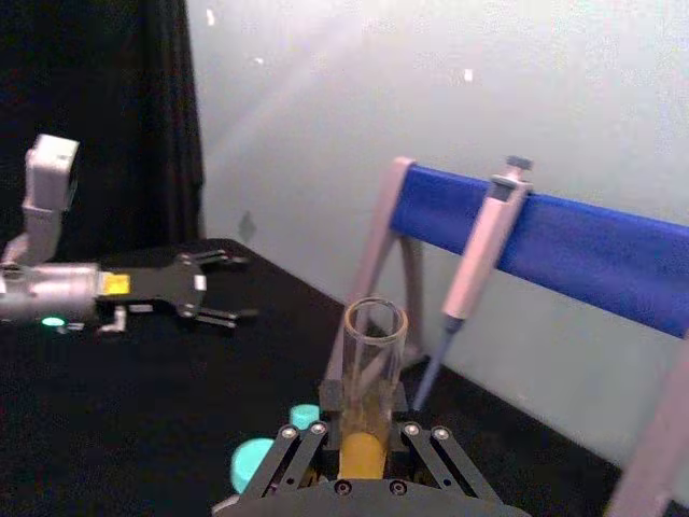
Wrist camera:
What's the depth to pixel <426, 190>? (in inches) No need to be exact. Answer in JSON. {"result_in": 16}
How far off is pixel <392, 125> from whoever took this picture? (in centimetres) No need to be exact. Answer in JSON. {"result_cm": 56}
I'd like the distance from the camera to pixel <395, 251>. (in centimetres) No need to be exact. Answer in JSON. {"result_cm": 60}
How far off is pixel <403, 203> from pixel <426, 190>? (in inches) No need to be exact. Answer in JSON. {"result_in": 1}
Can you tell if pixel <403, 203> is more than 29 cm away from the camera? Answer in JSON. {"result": true}
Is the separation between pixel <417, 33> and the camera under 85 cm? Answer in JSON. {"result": true}
